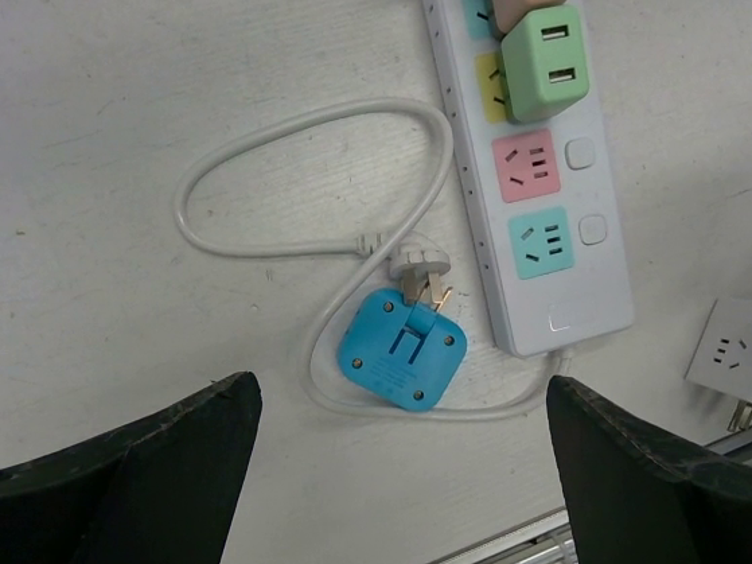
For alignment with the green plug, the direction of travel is right.
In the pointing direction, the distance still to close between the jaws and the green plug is 158 mm.
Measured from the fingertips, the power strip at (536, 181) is 177 mm away.
